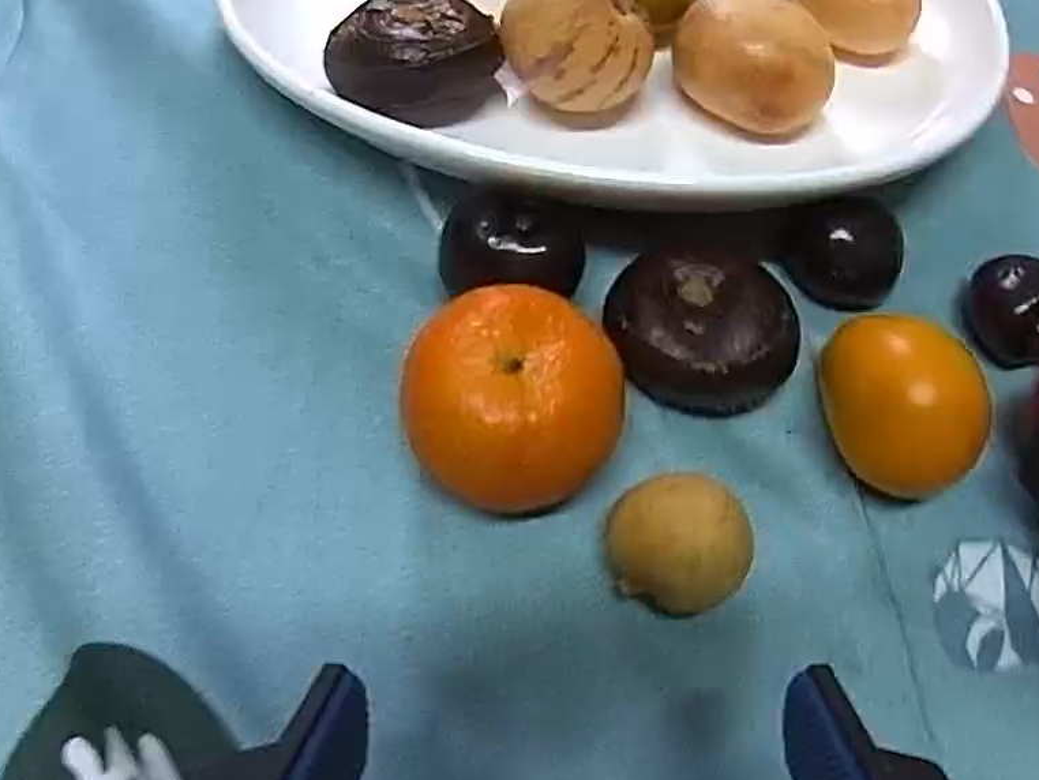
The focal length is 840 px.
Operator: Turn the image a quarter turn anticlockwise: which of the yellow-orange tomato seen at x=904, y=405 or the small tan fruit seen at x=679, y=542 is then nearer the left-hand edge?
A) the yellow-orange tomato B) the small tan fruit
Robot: A)
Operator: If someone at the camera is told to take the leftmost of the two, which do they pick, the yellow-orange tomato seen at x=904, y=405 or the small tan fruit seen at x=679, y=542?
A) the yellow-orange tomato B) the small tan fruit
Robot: B)
